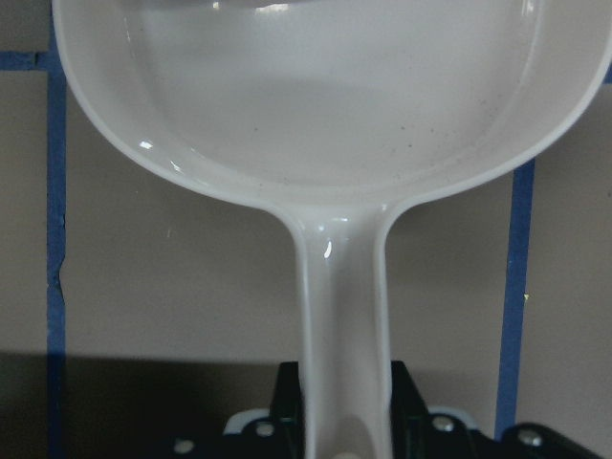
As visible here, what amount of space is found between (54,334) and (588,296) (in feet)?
0.917

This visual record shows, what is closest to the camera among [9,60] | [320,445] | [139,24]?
[320,445]

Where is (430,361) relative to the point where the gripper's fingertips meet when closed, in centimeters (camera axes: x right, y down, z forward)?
(5.1, 1.0, 7.0)

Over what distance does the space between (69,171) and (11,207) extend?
3.7cm

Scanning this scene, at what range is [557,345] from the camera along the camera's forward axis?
0.226 m

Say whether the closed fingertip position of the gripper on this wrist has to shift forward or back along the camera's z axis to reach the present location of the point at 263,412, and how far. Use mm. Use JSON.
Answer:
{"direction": "back", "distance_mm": 38}

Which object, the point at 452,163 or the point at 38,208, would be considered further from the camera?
the point at 38,208

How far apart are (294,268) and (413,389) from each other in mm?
107

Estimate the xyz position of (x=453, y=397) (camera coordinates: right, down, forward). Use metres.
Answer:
(0.074, 0.089, 0.230)

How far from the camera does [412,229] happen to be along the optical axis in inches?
8.82

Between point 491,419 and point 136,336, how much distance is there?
0.192m

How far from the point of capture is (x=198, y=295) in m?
0.231

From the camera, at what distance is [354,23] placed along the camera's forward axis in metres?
0.205

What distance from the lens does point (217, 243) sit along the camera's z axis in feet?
0.751

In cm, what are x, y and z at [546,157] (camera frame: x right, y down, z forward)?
(11.7, -3.5, 22.0)

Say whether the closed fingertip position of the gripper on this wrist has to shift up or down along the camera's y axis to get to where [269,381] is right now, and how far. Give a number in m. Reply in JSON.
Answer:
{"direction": "down", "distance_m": 0.021}

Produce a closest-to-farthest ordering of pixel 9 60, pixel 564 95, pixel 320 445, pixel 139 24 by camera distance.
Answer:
pixel 320 445 < pixel 564 95 < pixel 139 24 < pixel 9 60

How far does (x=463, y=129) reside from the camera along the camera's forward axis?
0.201 meters

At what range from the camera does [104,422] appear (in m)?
0.237

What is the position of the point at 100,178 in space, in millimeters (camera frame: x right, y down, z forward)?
(-109, -25, 228)

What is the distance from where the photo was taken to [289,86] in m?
0.208

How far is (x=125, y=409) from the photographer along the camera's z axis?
0.236 m

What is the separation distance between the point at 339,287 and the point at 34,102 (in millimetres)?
191

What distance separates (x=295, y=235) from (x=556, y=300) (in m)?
0.153

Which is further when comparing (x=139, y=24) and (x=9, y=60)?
(x=9, y=60)

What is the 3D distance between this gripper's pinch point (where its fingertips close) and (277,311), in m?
0.078

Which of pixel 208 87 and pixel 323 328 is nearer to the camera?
pixel 323 328
